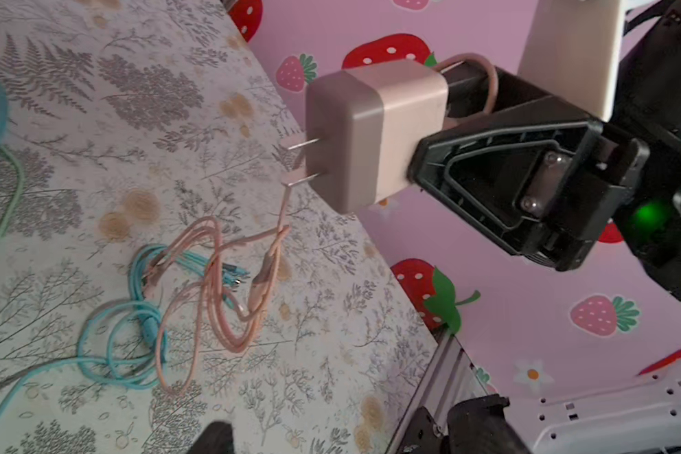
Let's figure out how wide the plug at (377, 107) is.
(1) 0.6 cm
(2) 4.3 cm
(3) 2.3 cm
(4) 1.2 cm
2
